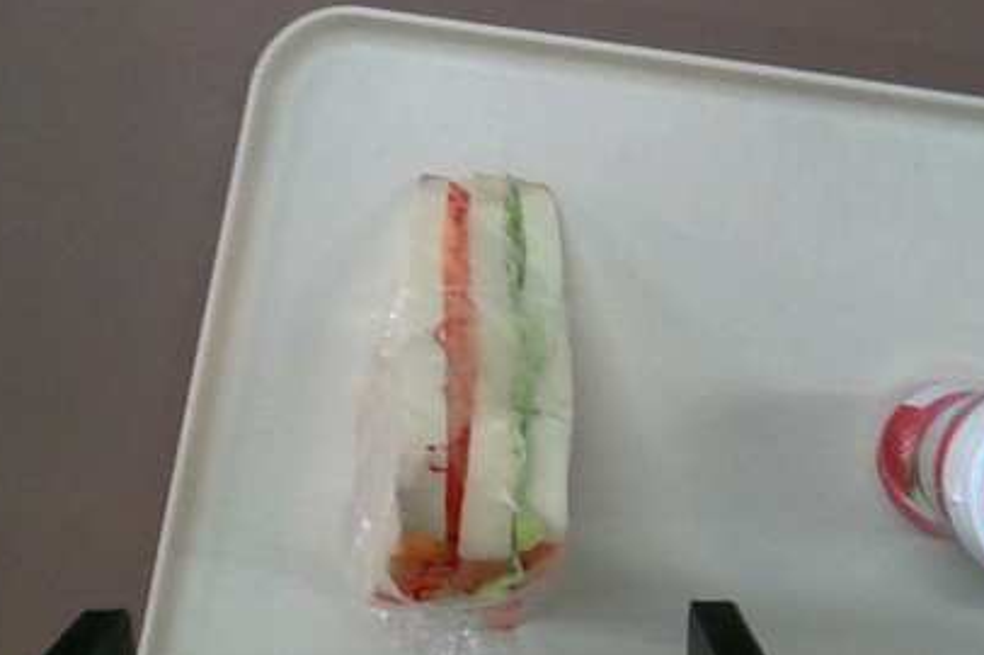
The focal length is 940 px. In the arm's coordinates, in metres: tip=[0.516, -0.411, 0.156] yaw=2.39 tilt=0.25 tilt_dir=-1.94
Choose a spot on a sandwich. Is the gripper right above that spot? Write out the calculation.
Sandwich: at (473, 399)
Going straight down, the gripper lands at: (453, 499)
Gap right in the picture ≈ 0.005 m
Gap up in the picture ≈ 0.025 m
Picture right, in the arm's axes = (cos(yaw), sin(yaw)) = (cos(2.39), sin(2.39)) = (-0.731, 0.683)
Picture up, in the arm's axes = (-sin(yaw), cos(yaw)) = (-0.683, -0.731)
Move = gap right × picture right + gap up × picture up = 0.005 × (-0.731, 0.683) + 0.025 × (-0.683, -0.731) = (-0.021, -0.015) m
Target = tip + move = (0.516, -0.411) + (-0.021, -0.015) = (0.495, -0.426) m
Distance to move = √((-0.021)² + (-0.015)²) = 0.026 m
Lined up (within 0.02 m)? 0.026 ≥ 0.02, so no
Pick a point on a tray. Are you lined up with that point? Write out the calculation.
Tray: at (735, 185)
Going straight down, the gripper lands at: (453, 499)
Gap right in the picture ≈ 0.088 m
Gap up in the picture ≈ 0.090 m
Picture right, in the arm's axes = (cos(yaw), sin(yaw)) = (cos(2.39), sin(2.39)) = (-0.731, 0.683)
Picture up, in the arm's axes = (-sin(yaw), cos(yaw)) = (-0.683, -0.731)
Move = gap right × picture right + gap up × picture up = 0.088 × (-0.731, 0.683) + 0.090 × (-0.683, -0.731) = (-0.126, -0.006) m
Target = tip + move = (0.516, -0.411) + (-0.126, -0.006) = (0.390, -0.417) m
Distance to move = √((-0.126)² + (-0.006)²) = 0.126 m
Lined up (within 0.02 m)? 0.126 ≥ 0.02, so no
